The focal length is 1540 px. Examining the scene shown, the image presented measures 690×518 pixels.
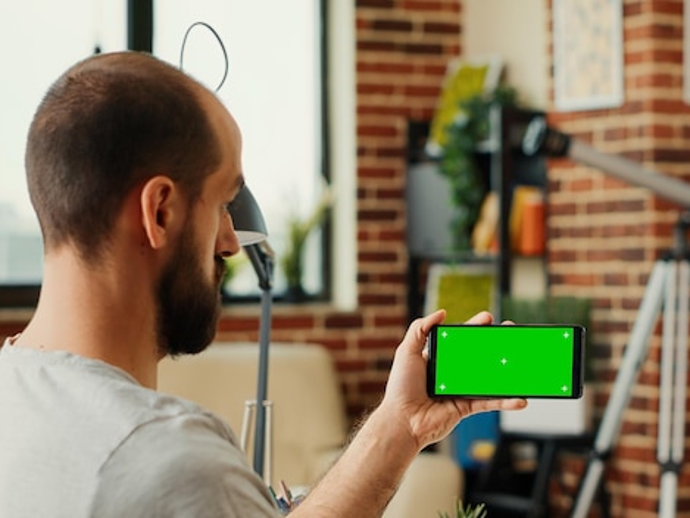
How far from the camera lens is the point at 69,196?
4.32 ft

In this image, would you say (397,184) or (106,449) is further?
(397,184)

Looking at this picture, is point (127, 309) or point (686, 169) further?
point (686, 169)

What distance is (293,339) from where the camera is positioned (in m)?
5.51

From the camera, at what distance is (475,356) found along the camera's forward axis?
1.55 meters

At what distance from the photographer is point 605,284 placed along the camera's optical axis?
4882mm

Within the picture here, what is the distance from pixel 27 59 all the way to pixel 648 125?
2089mm

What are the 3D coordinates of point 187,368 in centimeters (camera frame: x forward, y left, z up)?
(496, 51, -35)

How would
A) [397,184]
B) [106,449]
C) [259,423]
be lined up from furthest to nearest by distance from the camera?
[397,184] > [259,423] > [106,449]

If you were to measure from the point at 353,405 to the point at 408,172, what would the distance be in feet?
2.86

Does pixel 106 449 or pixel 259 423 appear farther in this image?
pixel 259 423

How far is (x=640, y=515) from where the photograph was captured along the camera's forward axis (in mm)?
4724

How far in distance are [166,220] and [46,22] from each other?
4107 mm

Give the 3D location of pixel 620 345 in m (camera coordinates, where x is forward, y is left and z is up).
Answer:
(4.81, -0.86, -0.27)

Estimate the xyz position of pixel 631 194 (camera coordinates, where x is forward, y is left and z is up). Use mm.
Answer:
(4780, -894, 199)

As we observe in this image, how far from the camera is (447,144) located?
17.2 feet

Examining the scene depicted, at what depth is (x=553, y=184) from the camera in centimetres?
512

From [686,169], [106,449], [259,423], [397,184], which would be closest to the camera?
[106,449]

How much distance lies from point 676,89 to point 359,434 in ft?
11.3

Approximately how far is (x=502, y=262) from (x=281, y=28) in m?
1.28

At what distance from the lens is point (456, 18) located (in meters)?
5.76

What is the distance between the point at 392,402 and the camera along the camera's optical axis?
1522 millimetres

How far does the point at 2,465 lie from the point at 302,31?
14.9ft
